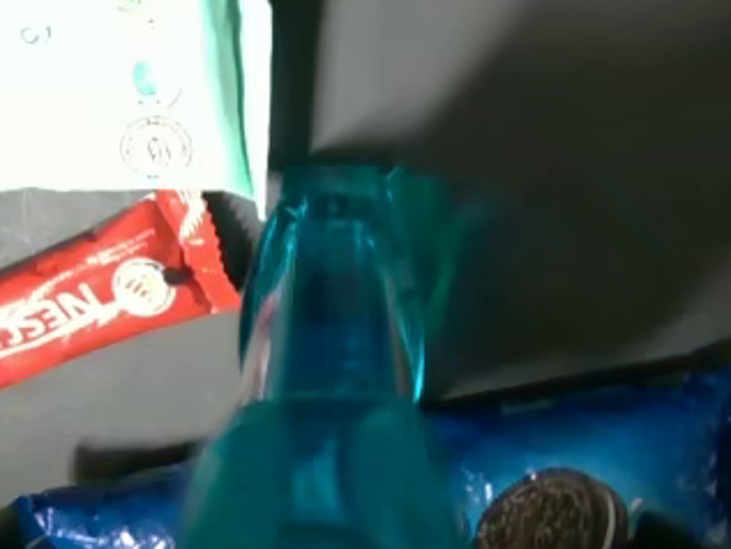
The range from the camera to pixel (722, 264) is 18.6cm.
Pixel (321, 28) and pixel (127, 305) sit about 8.0cm from each other.
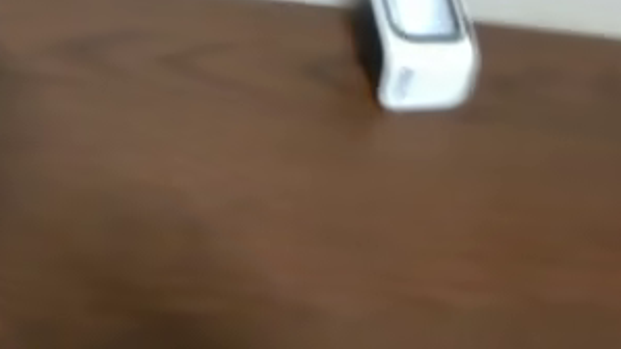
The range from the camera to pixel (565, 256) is 53.3cm.
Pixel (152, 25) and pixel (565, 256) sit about 40.8cm from each other.
